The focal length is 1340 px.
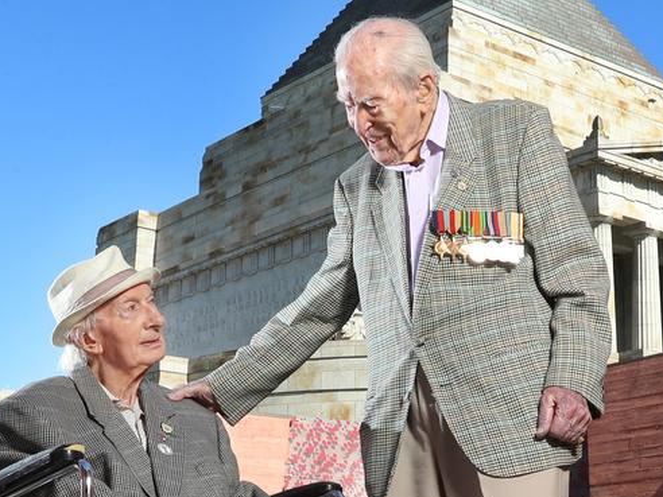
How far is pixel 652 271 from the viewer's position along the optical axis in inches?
1058

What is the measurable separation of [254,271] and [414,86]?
90.9 ft

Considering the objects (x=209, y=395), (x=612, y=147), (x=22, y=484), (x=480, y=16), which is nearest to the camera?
(x=22, y=484)

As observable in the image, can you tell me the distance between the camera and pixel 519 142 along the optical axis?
3.84 m

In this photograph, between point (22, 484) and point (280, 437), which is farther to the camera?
point (280, 437)

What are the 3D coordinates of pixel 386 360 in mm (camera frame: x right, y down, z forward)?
(155, 318, 3807)

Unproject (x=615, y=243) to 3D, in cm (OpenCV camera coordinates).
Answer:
(590, -11, 2796)

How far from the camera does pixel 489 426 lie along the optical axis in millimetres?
3510

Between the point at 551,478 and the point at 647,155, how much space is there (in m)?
24.0

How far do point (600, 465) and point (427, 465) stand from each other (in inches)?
329

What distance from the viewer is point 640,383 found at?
11.1 m

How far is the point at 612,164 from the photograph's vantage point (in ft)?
84.6

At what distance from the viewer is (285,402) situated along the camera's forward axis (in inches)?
844

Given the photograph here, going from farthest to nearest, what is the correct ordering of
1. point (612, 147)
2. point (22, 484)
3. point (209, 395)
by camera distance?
point (612, 147) > point (209, 395) > point (22, 484)

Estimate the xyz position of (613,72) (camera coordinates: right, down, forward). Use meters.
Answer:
(6.97, -4.35, 33.23)

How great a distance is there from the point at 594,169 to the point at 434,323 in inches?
894

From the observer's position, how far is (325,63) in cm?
3613

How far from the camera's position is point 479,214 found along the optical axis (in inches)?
147

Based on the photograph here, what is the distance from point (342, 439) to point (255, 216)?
18.9 metres

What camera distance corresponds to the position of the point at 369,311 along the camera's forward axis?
392 cm

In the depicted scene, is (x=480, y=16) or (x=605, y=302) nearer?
(x=605, y=302)

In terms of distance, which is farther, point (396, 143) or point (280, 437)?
point (280, 437)

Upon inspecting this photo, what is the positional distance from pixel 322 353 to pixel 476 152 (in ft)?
57.6
